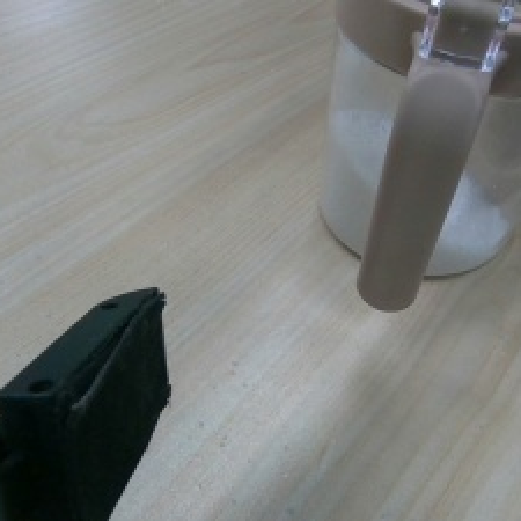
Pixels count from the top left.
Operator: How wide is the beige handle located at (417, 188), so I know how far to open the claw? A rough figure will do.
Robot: 2 centimeters
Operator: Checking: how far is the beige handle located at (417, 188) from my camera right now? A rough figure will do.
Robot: 12 centimeters
